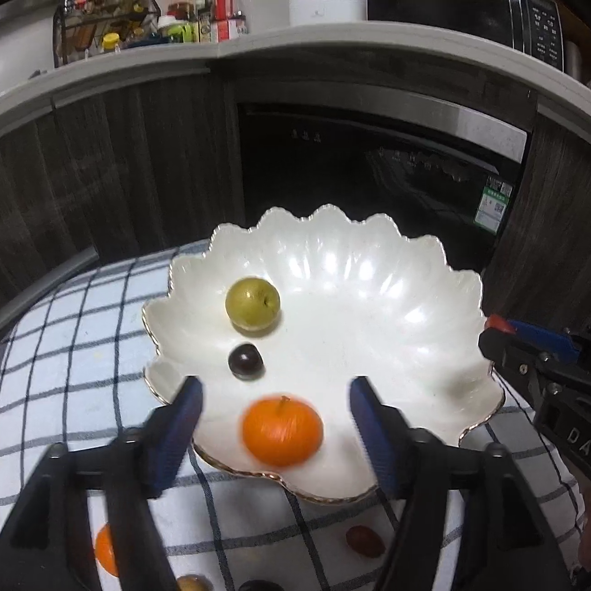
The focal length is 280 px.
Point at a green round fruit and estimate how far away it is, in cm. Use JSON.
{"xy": [252, 298], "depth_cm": 23.3}
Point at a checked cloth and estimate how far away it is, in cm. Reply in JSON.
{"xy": [65, 374], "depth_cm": 22.5}
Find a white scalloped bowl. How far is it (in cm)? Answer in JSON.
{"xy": [373, 302], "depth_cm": 28.1}
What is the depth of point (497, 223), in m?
0.314
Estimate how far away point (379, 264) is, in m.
0.286
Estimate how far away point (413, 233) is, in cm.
44.8
